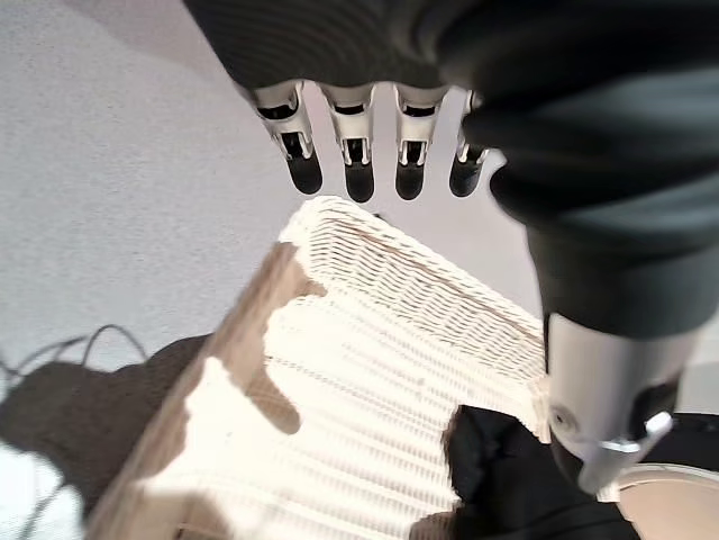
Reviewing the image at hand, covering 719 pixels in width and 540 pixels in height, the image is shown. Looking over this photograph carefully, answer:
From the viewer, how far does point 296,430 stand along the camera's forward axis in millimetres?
287

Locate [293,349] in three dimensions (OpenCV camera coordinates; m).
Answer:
(-0.065, 0.053, 0.313)

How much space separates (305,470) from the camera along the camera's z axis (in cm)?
27.6

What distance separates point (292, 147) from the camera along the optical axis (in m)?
0.139

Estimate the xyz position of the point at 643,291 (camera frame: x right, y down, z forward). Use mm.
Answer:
(45, 0, 58)

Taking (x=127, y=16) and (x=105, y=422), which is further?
(x=127, y=16)

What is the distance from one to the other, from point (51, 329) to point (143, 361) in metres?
0.069

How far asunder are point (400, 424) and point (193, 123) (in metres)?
0.379

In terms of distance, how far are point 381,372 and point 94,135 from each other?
0.354 m

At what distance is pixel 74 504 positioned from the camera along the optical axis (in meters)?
0.237

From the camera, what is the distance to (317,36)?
0.068 metres

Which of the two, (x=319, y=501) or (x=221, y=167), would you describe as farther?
(x=221, y=167)

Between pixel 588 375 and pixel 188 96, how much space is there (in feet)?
1.514

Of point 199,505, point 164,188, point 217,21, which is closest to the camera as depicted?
point 217,21

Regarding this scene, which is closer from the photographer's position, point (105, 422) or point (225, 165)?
point (105, 422)

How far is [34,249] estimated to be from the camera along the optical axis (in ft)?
0.927

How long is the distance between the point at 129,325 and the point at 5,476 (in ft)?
0.398

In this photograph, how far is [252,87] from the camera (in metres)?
0.084

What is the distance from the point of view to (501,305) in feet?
1.096

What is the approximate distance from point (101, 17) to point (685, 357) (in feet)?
1.853

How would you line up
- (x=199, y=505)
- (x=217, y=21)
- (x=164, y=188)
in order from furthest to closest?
(x=164, y=188)
(x=199, y=505)
(x=217, y=21)

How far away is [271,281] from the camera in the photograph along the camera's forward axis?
0.265 m

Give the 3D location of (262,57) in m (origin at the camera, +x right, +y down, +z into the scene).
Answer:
(-0.022, -0.049, 0.075)
